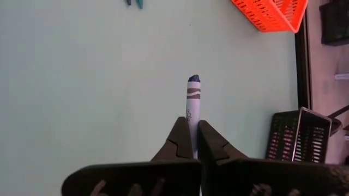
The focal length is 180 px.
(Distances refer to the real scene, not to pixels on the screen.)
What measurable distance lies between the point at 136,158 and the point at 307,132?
0.347 metres

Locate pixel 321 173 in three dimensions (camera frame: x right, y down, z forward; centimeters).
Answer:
(3.1, 1.6, 3.7)

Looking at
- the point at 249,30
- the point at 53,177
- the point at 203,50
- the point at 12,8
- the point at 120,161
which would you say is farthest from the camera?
the point at 249,30

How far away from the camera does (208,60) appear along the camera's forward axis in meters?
0.263

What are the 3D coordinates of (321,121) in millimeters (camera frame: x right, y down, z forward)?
(281, 43, 341)

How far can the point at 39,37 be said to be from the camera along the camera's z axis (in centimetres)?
16.0

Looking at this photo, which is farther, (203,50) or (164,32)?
(203,50)

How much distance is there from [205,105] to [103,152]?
149mm

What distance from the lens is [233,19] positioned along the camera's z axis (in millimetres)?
282

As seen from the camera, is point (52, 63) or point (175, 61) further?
point (175, 61)

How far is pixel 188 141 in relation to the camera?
0.076 meters

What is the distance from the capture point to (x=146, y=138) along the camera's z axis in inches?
8.63

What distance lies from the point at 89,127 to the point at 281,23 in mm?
316

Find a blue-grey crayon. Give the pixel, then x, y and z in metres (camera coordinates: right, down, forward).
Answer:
(192, 98), at (0.009, 0.000, 0.105)

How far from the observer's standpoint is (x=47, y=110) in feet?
0.550

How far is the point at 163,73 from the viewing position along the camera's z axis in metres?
0.226

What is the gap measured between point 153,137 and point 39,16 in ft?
0.556

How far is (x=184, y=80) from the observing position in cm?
24.3
